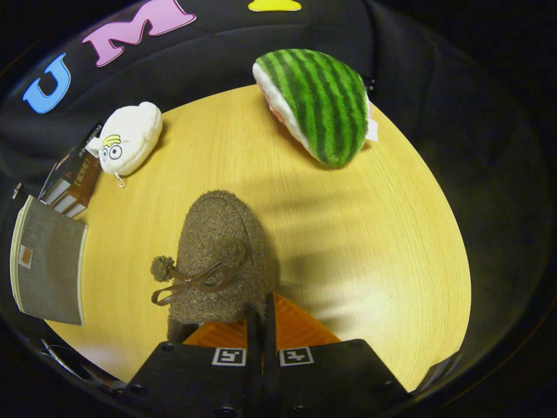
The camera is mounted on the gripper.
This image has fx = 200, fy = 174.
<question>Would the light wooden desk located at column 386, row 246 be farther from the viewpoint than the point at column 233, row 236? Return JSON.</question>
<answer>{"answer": true}</answer>
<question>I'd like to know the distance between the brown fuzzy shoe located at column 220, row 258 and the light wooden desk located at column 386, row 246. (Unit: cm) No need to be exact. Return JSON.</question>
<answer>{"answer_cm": 17}</answer>
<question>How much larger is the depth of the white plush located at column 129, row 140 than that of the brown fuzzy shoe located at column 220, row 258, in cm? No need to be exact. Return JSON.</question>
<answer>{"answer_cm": 15}</answer>
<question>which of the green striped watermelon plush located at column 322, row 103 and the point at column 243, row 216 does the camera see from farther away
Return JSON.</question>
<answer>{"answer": "green striped watermelon plush located at column 322, row 103"}</answer>
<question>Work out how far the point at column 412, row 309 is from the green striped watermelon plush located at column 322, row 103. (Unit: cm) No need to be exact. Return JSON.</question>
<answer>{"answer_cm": 28}</answer>
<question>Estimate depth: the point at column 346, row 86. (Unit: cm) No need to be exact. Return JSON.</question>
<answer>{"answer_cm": 19}</answer>
